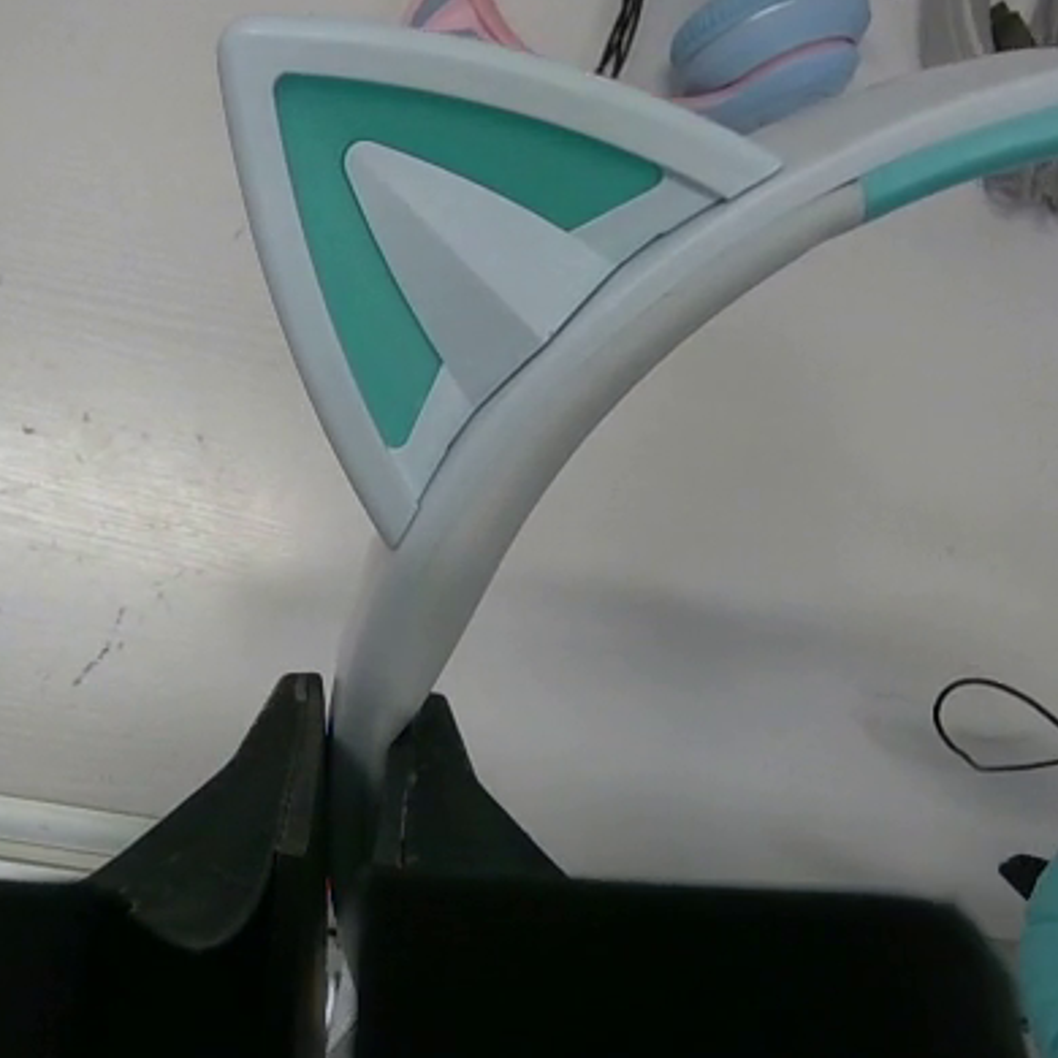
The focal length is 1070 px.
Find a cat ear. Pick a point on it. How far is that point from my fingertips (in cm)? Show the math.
Where the fingertips would meet: at (368, 704), depth: about 14.9 cm
Cat ear: at (446, 188), depth: about 10.5 cm
Forward = object depth - fingertip depth = 10.5 - 14.9 = -4.4 cm
Right of the fingertips: about 0.9 cm
Down from the fingertips: about -5.6 cm
Total distance = sqrt(forward^2 + right^2 + down^2) = sqrt((-4.4)^2 + 0.9^2 + (-5.6)^2) = 7.2 cm
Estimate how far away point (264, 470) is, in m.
0.490
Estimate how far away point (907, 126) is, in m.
0.099
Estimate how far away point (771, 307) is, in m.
0.535
